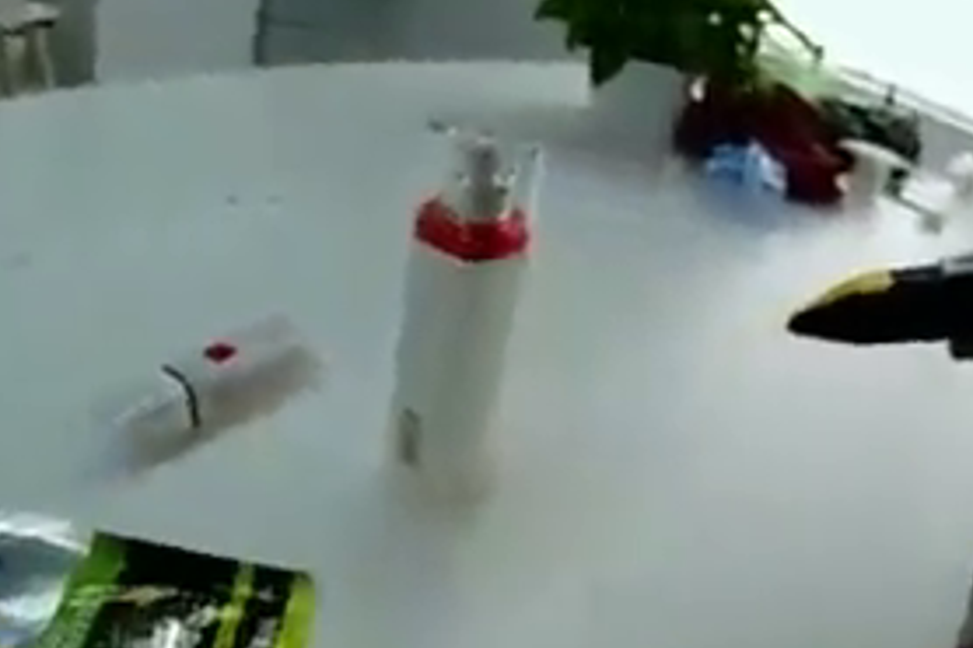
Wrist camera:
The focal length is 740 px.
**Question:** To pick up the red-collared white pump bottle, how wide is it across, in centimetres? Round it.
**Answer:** 4

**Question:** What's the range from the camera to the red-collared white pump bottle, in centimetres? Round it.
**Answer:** 28

